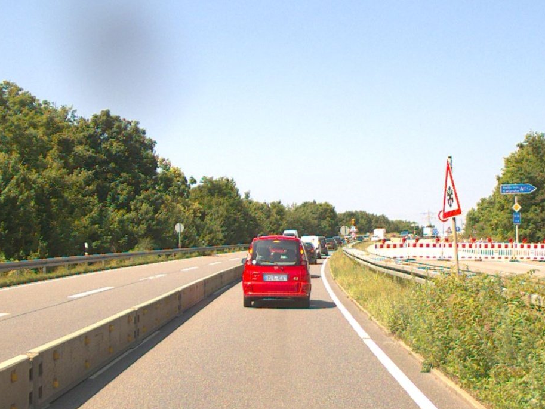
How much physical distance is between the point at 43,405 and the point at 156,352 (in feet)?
15.1

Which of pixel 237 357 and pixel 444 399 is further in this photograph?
pixel 237 357

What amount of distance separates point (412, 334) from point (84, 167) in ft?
196

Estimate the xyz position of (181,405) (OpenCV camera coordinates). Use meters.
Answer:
(-0.87, 1.82, 9.16)

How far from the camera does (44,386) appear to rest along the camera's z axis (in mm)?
8773

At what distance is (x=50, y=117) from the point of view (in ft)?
228

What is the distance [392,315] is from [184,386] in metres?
6.92

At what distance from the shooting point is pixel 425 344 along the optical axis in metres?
11.9

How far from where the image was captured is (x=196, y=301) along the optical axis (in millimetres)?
23503

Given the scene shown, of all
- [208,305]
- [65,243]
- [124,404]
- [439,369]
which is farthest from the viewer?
[65,243]

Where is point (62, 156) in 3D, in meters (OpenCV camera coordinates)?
(-14.78, -3.20, 68.46)

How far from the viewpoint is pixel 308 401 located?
9.29 m

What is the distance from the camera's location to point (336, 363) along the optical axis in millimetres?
12355

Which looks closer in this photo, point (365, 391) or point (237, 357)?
point (365, 391)

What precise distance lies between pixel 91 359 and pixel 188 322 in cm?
763

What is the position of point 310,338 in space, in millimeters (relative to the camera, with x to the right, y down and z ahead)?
(614, 2052, 15423)

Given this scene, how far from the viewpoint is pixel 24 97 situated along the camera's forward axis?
78731mm

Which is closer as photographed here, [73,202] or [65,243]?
[65,243]

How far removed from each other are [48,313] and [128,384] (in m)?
10.5

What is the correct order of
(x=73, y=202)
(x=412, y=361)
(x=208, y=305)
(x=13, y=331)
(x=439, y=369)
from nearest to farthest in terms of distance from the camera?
(x=439, y=369) → (x=412, y=361) → (x=13, y=331) → (x=208, y=305) → (x=73, y=202)

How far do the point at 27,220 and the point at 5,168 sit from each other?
2710 mm

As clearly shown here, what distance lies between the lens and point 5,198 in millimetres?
46043

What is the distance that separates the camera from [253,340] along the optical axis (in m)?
15.2
